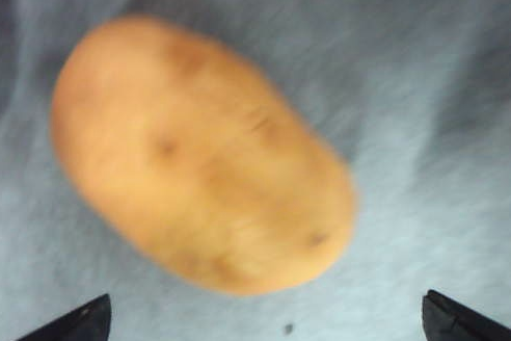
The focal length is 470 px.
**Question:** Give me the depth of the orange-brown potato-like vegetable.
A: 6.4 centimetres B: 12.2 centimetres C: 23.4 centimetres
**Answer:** B

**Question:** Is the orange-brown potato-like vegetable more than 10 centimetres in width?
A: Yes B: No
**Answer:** B

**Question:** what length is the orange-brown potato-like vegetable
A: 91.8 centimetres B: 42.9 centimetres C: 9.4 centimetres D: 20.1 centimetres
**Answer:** C

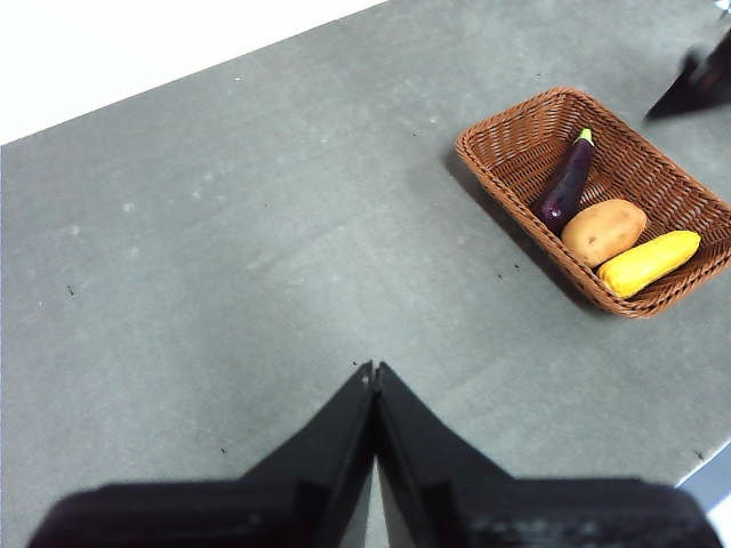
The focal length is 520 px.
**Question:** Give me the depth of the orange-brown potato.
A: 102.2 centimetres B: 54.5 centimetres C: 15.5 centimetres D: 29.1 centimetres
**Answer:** B

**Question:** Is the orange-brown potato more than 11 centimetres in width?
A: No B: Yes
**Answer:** A

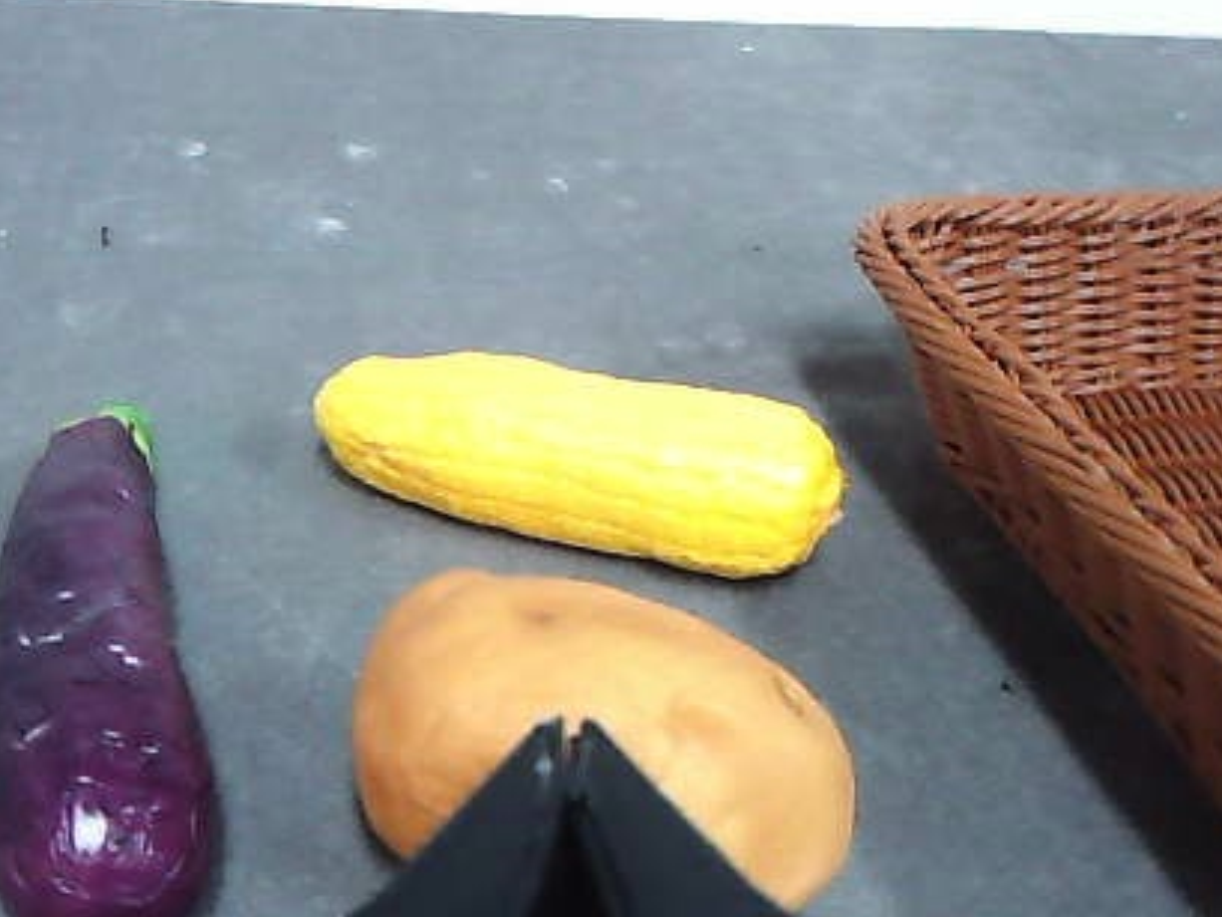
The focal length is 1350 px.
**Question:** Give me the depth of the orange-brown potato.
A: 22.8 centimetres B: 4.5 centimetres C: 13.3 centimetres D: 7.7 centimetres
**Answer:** A

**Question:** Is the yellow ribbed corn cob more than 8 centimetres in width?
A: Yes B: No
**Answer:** B

